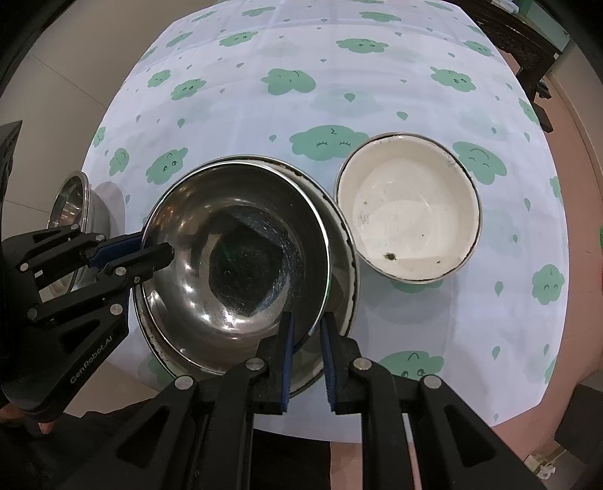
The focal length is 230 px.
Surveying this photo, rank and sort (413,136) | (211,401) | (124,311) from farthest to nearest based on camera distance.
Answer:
(413,136)
(124,311)
(211,401)

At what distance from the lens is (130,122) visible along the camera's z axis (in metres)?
0.25

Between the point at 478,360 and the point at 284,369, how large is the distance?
7.59 inches

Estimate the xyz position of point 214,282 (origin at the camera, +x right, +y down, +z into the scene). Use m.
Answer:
(-0.069, 0.017, 0.168)

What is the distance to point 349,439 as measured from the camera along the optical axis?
16.1cm

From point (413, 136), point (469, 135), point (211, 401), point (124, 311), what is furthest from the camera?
point (469, 135)

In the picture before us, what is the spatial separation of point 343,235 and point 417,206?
98 mm

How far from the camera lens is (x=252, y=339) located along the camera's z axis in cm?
15.7

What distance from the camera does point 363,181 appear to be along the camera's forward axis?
0.18 metres

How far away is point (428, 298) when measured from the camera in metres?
0.17

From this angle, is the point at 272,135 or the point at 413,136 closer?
the point at 413,136

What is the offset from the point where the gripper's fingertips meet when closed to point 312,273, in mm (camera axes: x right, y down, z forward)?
(4, -28, 10)

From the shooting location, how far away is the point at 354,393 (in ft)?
0.22

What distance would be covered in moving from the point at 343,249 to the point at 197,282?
0.371ft

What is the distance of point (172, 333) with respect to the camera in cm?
14.5

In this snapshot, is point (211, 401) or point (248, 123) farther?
point (248, 123)

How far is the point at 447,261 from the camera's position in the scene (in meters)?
0.14

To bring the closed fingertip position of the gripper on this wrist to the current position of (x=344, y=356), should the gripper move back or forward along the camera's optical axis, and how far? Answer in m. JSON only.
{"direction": "back", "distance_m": 0.045}

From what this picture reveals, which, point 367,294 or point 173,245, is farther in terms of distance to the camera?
point 367,294

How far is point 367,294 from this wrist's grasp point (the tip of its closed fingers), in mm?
70

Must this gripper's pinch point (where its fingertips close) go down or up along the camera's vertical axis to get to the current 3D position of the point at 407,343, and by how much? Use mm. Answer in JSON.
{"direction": "down", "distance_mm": 33}

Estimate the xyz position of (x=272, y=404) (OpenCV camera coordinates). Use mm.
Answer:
(-10, 47, 63)

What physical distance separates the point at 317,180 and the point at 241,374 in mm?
166

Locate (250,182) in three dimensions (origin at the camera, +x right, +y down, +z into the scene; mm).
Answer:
(-35, -50, 141)

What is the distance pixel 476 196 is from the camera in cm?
12.6

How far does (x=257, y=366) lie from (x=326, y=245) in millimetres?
71

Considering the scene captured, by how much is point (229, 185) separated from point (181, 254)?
0.06 m
